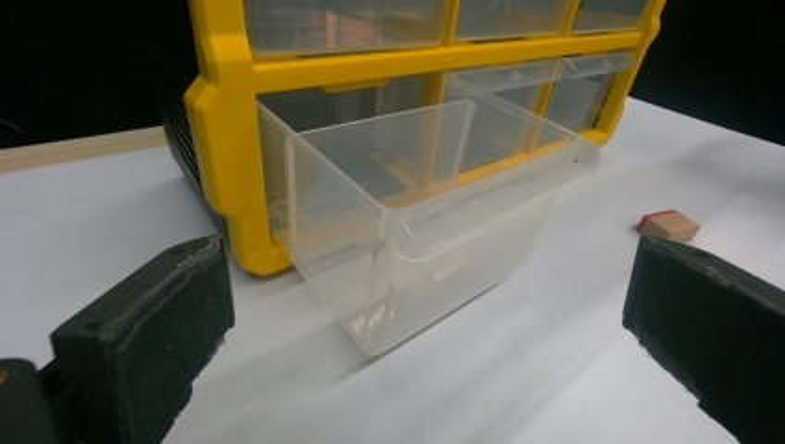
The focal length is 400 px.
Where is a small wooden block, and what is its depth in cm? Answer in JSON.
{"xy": [669, 226], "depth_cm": 29.8}
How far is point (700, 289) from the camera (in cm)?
6.9
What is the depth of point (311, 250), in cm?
18.6
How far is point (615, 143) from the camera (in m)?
0.464
